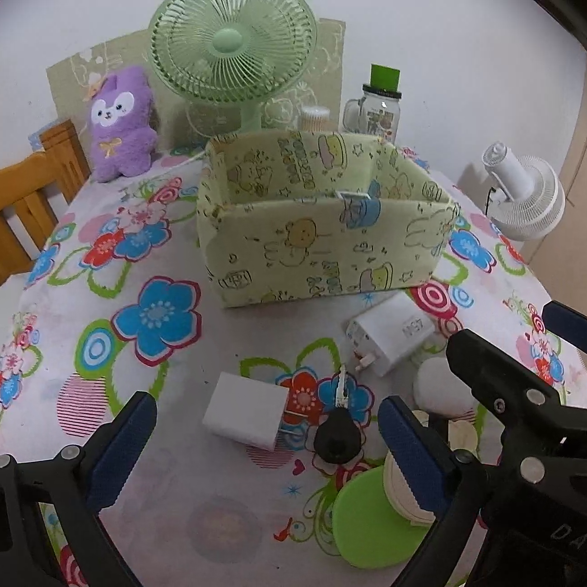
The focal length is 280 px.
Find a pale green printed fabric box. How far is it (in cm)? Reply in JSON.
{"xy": [321, 253], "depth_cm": 18.4}
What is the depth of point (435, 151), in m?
0.549
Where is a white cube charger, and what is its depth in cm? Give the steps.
Pixel: (244, 418)
Endpoints: (209, 400), (281, 420)
Apparent size = √((281 - 209)² + (420 - 400)²) = 75 px
Actual size ≈ 4.5 cm
Depth = focal length × actual size / apparent size = 280 × 4.5 / 75 = 16.8 cm
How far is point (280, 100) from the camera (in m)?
0.436
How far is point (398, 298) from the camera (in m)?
0.202
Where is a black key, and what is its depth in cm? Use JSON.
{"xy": [337, 438], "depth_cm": 16.5}
